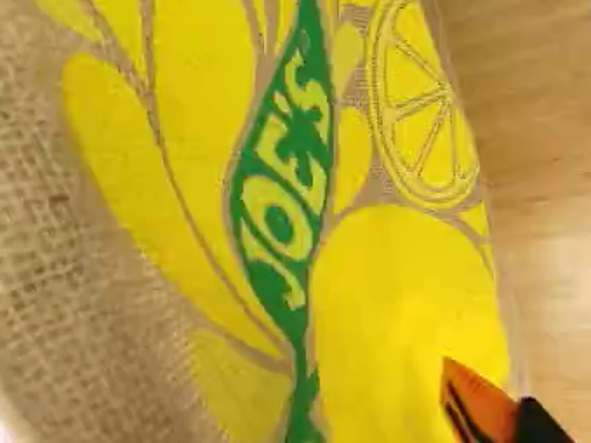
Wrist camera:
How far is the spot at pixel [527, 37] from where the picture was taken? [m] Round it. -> 0.28 metres
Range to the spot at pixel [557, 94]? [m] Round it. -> 0.28 metres
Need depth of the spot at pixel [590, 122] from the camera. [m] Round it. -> 0.27 metres
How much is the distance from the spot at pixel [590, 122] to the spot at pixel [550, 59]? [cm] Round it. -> 5 centimetres
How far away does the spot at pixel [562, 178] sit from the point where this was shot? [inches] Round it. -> 11 inches
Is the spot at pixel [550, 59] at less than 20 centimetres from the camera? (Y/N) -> N
